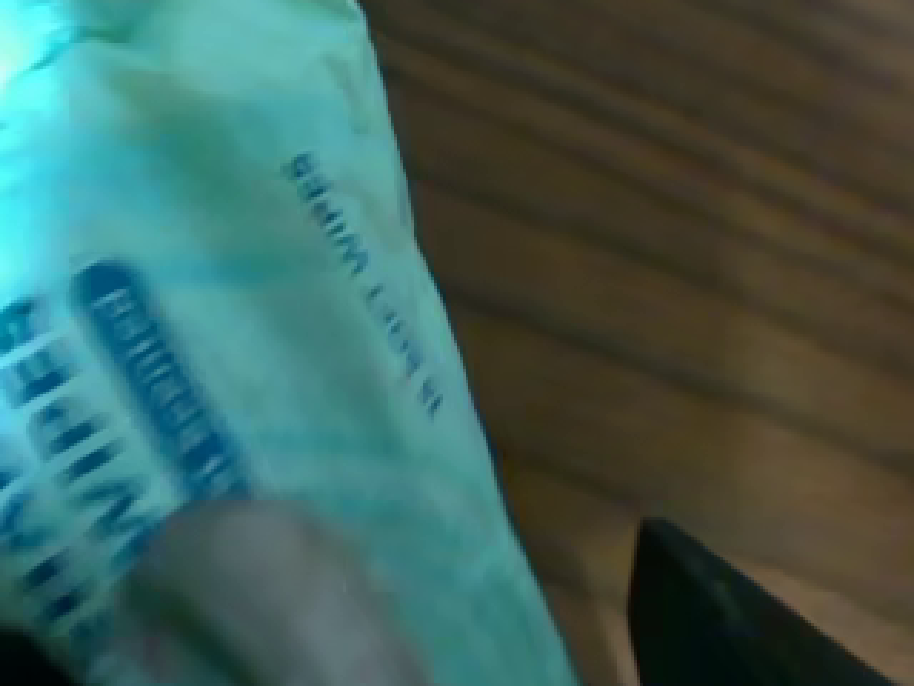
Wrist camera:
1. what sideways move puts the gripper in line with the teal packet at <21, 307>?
Left by 2.3cm.
